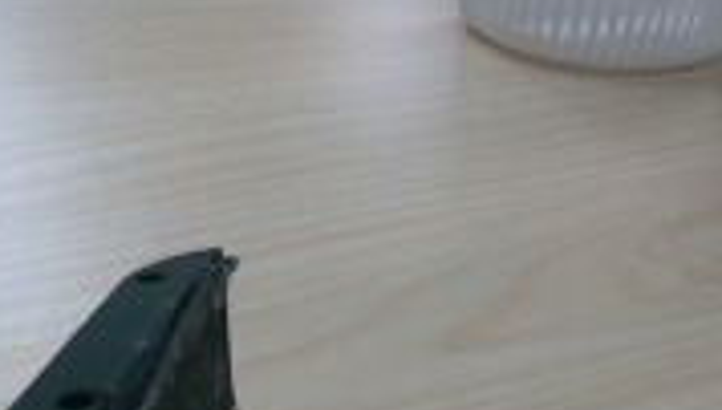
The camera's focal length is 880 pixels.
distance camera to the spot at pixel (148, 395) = 0.07 m.
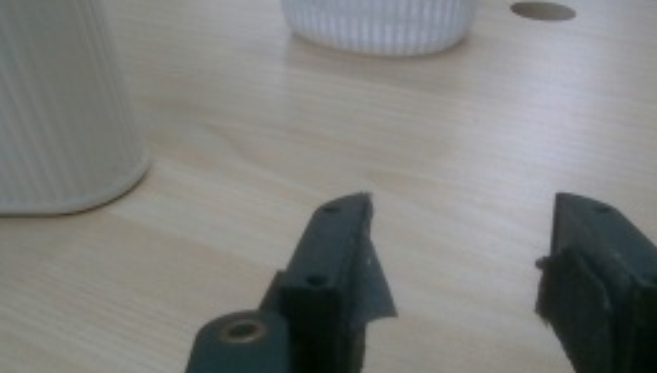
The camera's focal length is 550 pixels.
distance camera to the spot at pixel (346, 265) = 0.08 m.
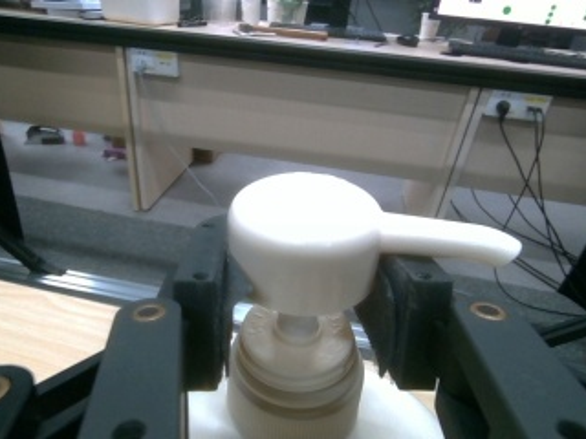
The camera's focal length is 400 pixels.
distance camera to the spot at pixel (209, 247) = 0.09 m.
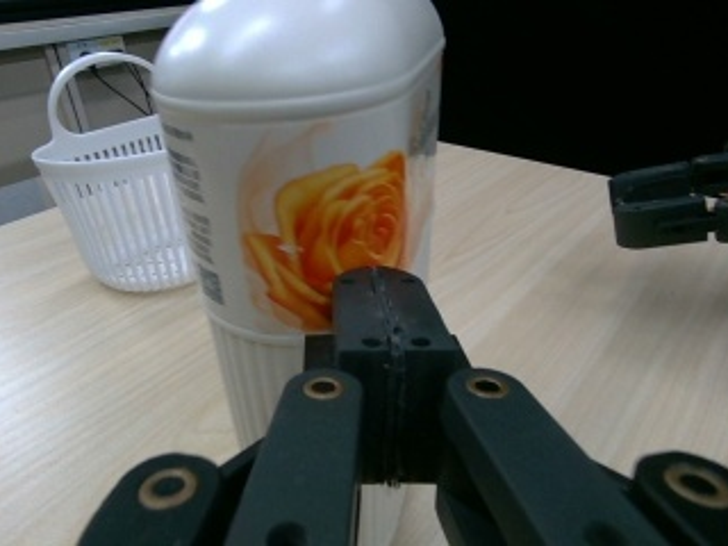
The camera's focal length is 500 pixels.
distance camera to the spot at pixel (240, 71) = 0.08 m.
